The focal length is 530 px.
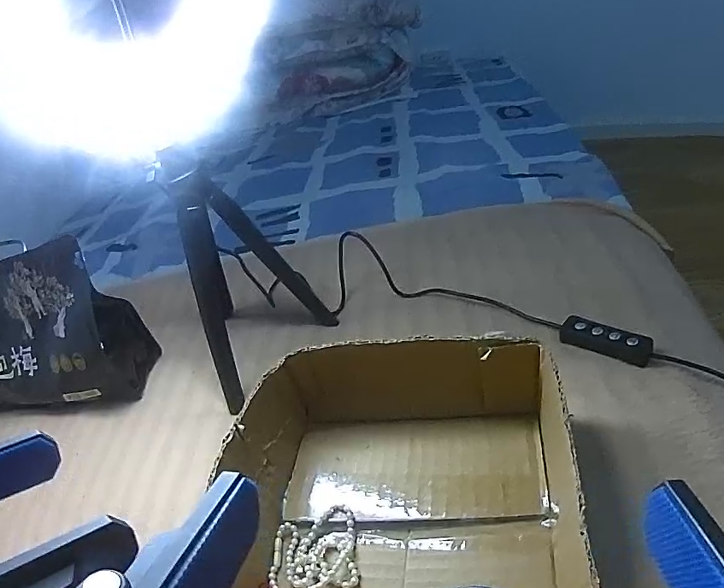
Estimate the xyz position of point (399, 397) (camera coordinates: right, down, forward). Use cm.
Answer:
(2.3, 6.5, 32.3)

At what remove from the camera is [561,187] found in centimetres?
59.6

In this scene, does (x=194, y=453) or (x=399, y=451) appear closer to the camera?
(x=399, y=451)

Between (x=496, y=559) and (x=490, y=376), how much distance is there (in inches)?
4.22

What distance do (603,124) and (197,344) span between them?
152.3 cm

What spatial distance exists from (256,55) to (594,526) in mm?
1060

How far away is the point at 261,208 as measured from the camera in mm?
736

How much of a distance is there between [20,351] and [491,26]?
4.788 ft

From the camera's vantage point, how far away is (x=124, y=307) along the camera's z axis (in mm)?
429

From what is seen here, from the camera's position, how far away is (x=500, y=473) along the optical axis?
0.28 metres

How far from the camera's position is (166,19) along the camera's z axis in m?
0.28

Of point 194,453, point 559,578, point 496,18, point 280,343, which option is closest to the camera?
point 559,578

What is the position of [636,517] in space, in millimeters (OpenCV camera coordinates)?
(146, 122, 239)

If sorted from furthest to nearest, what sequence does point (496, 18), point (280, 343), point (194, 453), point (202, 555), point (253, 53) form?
point (496, 18) > point (253, 53) > point (280, 343) > point (194, 453) > point (202, 555)

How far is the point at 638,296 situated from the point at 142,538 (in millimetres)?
421

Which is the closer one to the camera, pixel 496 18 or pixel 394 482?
pixel 394 482

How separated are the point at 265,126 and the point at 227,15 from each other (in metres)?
0.88

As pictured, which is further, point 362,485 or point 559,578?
point 362,485

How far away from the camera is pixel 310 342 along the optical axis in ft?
1.45

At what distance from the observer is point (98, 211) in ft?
3.17

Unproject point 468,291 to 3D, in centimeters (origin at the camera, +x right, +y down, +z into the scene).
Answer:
(9.2, -0.3, 44.7)

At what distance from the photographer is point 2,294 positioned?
406 millimetres

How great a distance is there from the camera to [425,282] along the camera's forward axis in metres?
0.47
